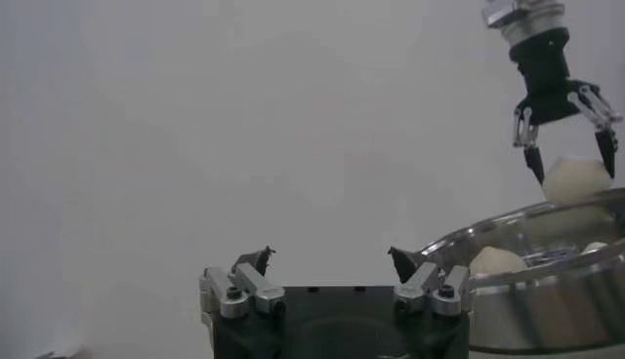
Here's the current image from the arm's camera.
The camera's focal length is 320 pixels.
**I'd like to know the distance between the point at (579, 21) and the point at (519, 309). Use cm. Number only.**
83.3

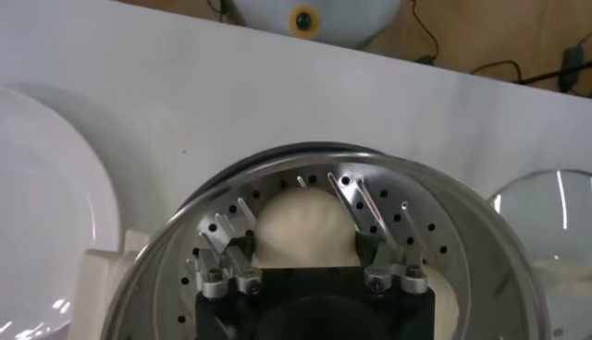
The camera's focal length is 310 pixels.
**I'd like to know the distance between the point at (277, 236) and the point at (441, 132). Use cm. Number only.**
29.2

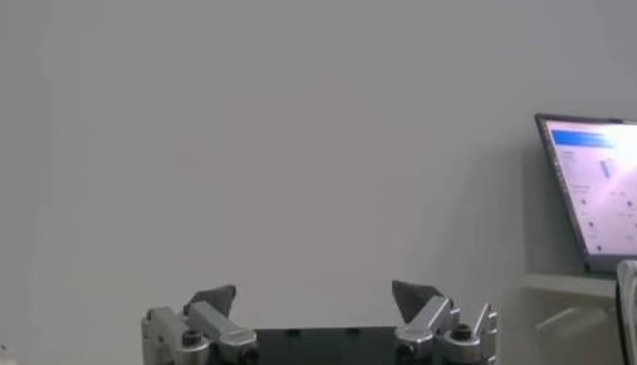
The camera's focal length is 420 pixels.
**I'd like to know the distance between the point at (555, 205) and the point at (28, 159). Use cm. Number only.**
80.3

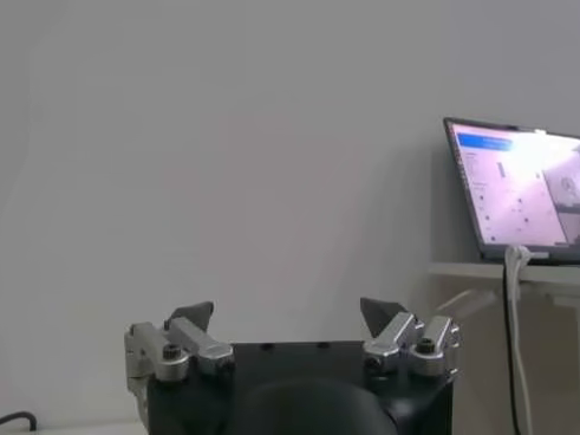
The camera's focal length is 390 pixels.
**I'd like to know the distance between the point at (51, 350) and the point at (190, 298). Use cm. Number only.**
18.9

